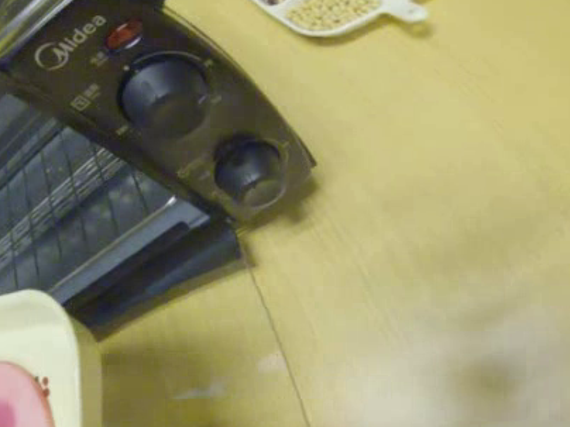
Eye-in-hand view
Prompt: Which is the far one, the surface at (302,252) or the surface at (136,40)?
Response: The surface at (302,252).

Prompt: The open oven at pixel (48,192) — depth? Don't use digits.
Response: Thirty-three centimetres.

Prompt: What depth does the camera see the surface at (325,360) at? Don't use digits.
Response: Twenty-six centimetres.

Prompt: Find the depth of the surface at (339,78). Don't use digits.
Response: Thirty-four centimetres.

